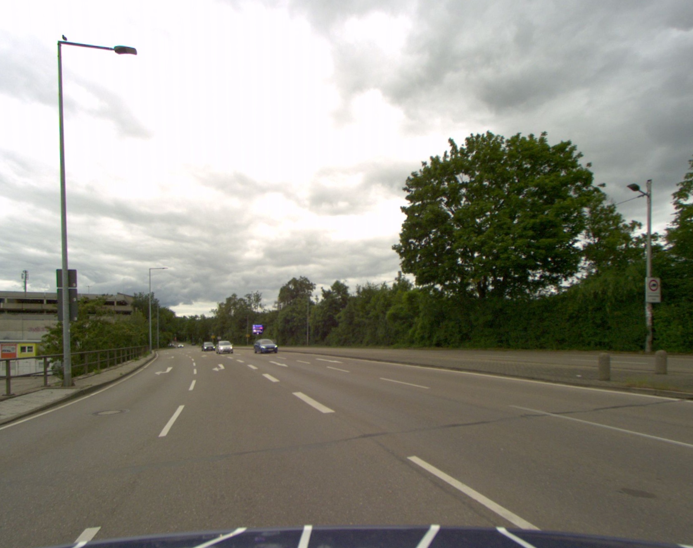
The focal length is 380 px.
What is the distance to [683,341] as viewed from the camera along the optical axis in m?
18.6

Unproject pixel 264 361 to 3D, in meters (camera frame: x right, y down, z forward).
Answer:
(-5.70, 5.95, 24.70)

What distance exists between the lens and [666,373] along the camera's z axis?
527 inches

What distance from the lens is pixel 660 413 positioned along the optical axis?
716 cm

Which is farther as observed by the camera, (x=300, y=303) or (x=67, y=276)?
(x=300, y=303)

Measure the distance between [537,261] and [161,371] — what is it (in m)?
23.9

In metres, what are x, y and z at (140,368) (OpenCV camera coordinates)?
(-12.70, 5.66, 21.28)

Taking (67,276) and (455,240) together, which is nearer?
(67,276)

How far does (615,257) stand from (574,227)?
2.77 metres

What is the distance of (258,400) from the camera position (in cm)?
953

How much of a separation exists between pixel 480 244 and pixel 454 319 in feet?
32.9

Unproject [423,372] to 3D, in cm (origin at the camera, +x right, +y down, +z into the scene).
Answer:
(303, 403, 1514)

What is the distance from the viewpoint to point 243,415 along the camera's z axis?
754 cm

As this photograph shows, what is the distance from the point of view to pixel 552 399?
350 inches

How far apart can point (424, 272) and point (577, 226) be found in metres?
9.22

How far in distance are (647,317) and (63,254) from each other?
84.0ft

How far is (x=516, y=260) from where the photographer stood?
23633mm

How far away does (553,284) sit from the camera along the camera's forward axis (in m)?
27.9

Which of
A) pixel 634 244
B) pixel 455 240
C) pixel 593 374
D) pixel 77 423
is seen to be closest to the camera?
pixel 77 423

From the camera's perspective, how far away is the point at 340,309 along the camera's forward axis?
55.5 metres

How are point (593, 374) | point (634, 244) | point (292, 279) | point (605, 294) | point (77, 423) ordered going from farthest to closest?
1. point (292, 279)
2. point (634, 244)
3. point (605, 294)
4. point (593, 374)
5. point (77, 423)

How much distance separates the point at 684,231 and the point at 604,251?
3336mm
